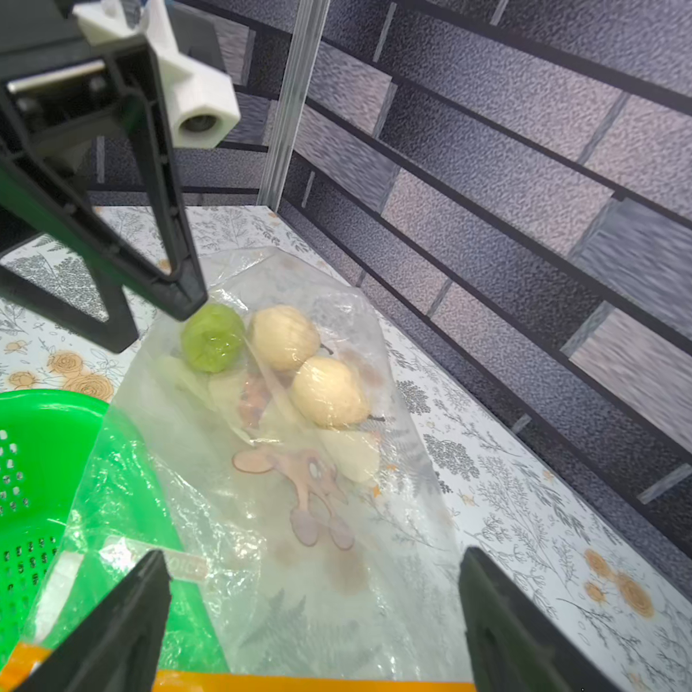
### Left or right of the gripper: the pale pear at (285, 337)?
left

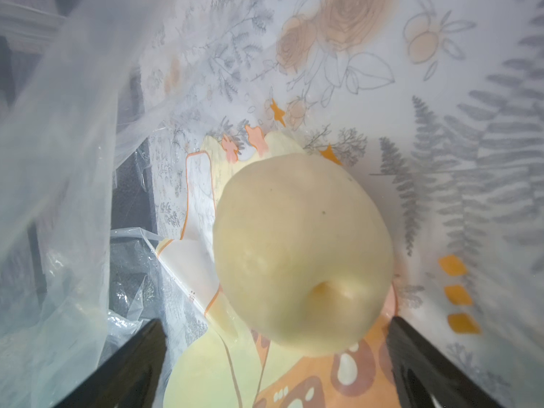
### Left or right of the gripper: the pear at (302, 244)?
right

